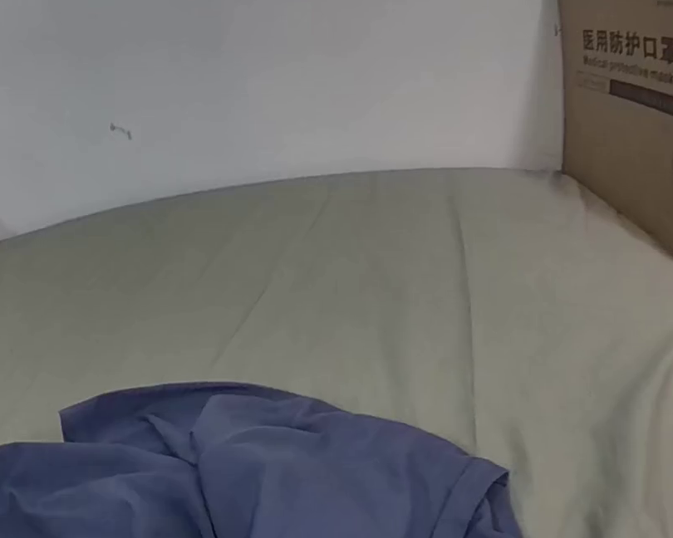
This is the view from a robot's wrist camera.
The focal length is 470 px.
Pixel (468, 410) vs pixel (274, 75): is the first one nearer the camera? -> yes
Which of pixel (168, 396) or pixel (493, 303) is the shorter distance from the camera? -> Pretty sure it's pixel (168, 396).
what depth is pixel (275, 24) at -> 34.4 inches or so.
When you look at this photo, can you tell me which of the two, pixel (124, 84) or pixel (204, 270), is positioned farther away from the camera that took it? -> That would be pixel (124, 84).
